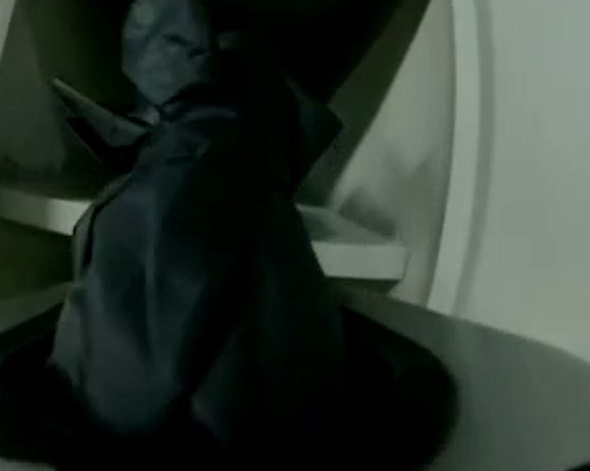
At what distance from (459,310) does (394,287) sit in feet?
0.209

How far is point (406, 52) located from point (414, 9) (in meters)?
0.031

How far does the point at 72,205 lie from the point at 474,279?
8.39 inches

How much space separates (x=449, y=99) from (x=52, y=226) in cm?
24.3

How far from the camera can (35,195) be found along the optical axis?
14.5 centimetres

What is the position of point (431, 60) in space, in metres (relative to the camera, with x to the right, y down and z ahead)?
(0.091, -0.101, 0.174)

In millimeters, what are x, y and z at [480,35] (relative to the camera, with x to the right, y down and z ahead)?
(96, -86, 127)

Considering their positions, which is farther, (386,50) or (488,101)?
(386,50)

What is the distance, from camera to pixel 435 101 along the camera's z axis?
0.176 meters

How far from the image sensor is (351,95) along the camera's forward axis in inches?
11.54

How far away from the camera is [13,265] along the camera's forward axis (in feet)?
0.568

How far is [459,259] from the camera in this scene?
0.471 feet

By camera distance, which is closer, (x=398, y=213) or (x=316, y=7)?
(x=398, y=213)

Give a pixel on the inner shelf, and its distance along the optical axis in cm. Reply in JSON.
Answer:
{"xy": [353, 252], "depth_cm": 19.6}

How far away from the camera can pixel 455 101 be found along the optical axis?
0.428 feet

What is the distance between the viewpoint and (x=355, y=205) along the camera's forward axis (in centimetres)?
27.9

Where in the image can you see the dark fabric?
(195,230)

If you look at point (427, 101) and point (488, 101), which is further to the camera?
point (427, 101)

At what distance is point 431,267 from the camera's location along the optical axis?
0.184 meters
